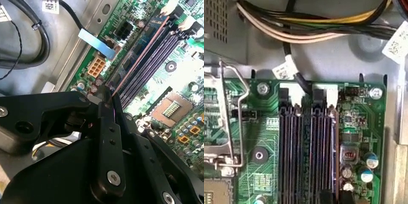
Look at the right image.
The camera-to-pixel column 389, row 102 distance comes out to 0.192 meters.
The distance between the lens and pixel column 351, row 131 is 0.186 meters.
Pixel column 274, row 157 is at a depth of 0.188 meters.
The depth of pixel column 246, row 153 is 0.189 meters.
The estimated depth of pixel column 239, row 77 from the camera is 0.165 meters.
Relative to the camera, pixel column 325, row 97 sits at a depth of 0.170 meters.
